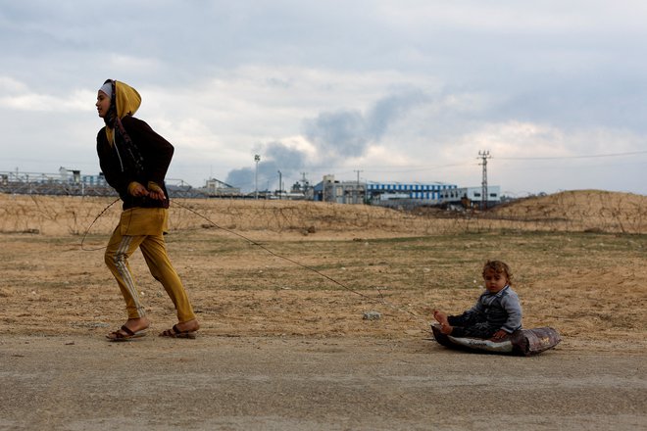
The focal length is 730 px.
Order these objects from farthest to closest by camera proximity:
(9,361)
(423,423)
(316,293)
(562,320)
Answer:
(316,293), (562,320), (9,361), (423,423)

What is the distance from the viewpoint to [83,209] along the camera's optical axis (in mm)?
38531

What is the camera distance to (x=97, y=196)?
45.2 m

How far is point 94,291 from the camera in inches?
443

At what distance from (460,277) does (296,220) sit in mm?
27067

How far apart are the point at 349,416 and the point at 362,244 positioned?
20.2 metres

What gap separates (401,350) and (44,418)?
316cm

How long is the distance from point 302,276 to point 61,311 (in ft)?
18.4

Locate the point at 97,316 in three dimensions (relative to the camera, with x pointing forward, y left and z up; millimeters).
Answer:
(8477, 2612, -1173)

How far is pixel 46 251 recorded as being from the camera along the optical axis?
66.5 ft

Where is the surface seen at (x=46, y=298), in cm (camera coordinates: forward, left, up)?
(1029, 389, -116)

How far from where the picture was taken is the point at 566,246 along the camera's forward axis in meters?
21.3

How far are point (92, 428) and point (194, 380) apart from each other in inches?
43.1

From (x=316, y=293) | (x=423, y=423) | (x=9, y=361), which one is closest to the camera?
(x=423, y=423)

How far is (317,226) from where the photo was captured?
37.5 metres

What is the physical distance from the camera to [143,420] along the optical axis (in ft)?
13.3

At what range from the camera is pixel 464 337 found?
6.35m

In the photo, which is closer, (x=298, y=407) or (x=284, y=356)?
(x=298, y=407)

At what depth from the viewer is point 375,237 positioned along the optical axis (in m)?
33.3

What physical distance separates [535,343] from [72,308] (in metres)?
5.83

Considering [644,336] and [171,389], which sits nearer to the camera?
[171,389]

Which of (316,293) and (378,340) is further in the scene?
(316,293)

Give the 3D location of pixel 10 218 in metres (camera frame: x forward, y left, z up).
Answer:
(32.94, 14.07, -0.15)
